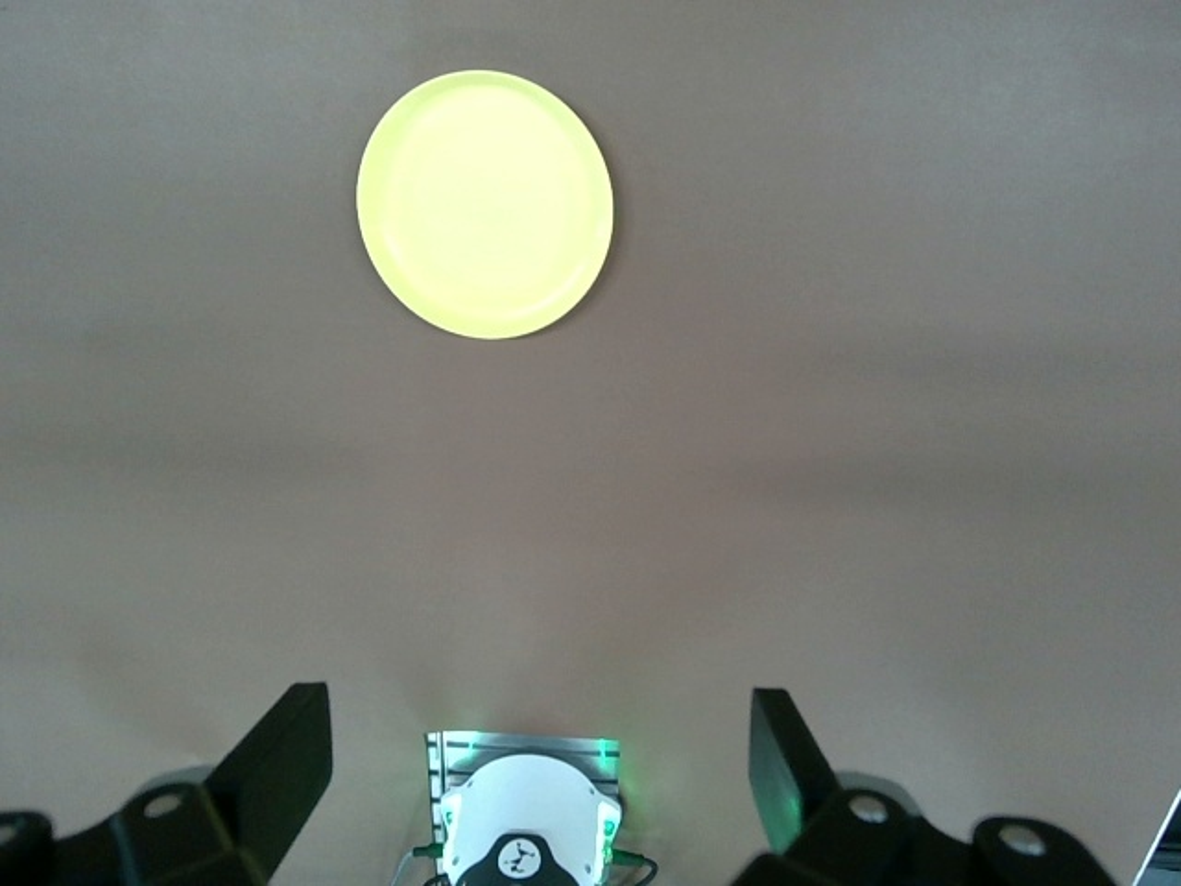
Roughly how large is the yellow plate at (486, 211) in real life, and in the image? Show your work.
True span ≈ 18.5 cm
Edges: (484, 71), (484, 336)
Span in the image = 336 − 71 = 265 px
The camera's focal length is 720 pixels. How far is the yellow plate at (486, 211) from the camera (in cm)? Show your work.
Depth = focal length × true span ÷ span in the image = 720 × 18.5 ÷ 265 = 50.3 cm
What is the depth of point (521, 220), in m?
0.528
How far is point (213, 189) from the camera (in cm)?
52.9
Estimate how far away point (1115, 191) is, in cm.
51.2
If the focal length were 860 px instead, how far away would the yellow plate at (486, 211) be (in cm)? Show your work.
Depth = focal length × true span ÷ span in the image = 860 × 18.5 ÷ 265 = 60.0 cm
